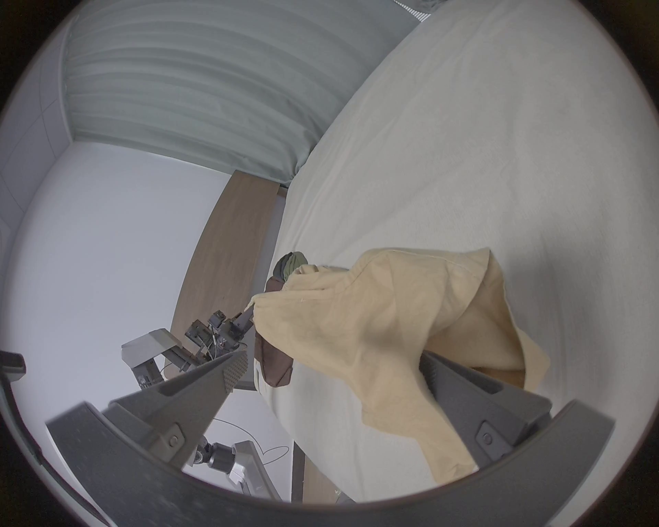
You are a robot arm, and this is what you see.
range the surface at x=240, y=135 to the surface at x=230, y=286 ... 102.1 centimeters
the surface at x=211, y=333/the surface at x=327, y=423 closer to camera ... The surface at x=327, y=423
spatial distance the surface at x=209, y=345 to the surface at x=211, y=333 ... 3.1 centimeters
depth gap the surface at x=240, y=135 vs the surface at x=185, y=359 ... 63.1 centimeters
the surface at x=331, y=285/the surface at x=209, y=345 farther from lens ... The surface at x=209, y=345
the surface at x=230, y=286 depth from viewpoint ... 95.2 centimeters
